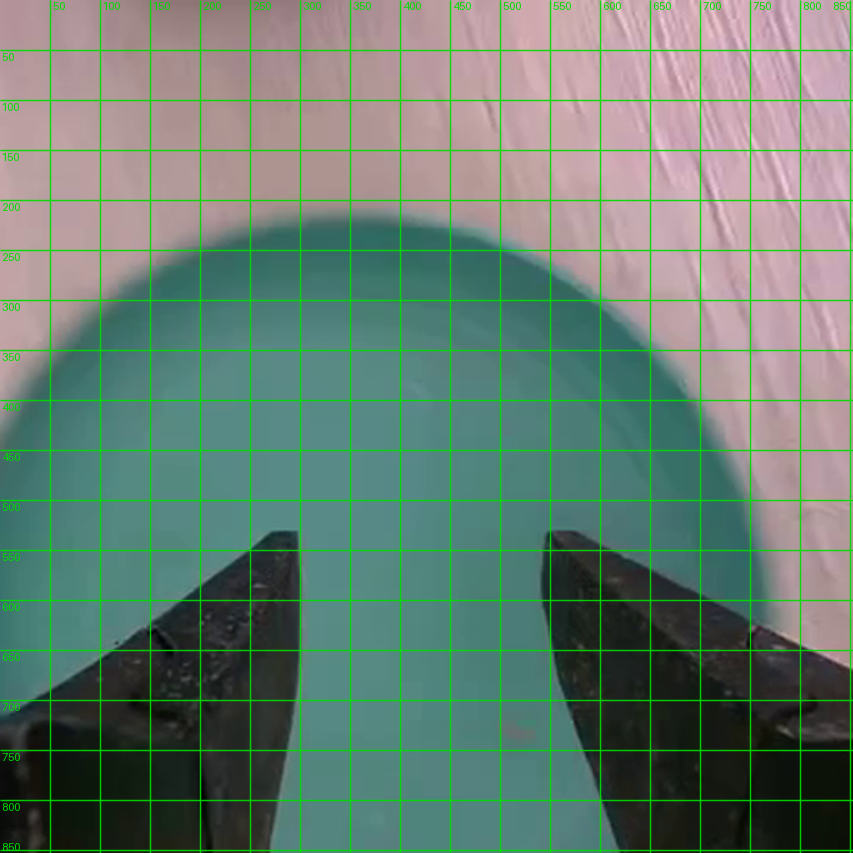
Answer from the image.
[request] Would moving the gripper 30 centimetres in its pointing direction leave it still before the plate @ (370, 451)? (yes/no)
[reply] no
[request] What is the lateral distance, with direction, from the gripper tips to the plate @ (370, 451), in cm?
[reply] Maybe 0.5 centimetres left.
